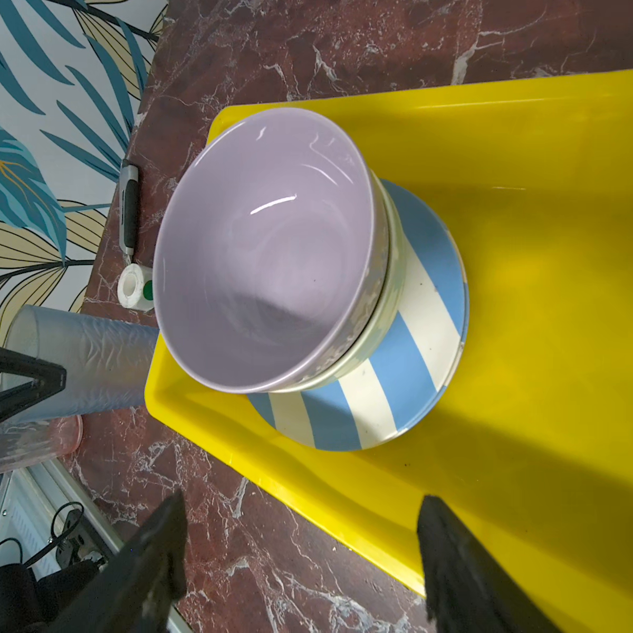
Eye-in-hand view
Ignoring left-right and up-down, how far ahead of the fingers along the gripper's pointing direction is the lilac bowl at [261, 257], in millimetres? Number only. 193
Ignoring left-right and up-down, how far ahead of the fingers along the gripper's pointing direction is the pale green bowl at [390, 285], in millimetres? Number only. 114
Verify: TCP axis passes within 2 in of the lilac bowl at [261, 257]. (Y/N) Y
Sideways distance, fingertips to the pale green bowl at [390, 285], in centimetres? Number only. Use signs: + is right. +5.2
